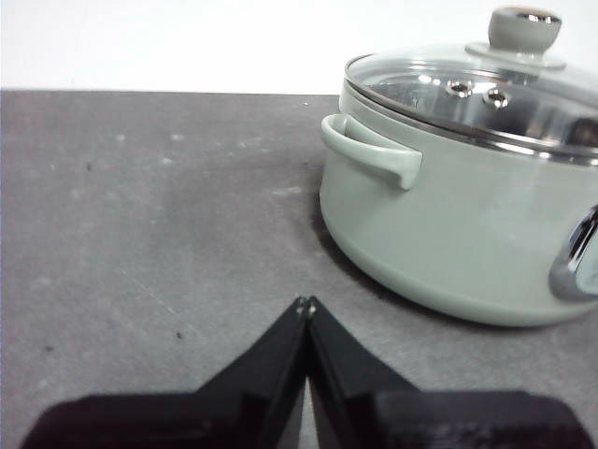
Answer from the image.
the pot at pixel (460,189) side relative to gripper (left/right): Right.
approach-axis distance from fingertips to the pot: 0.123m.
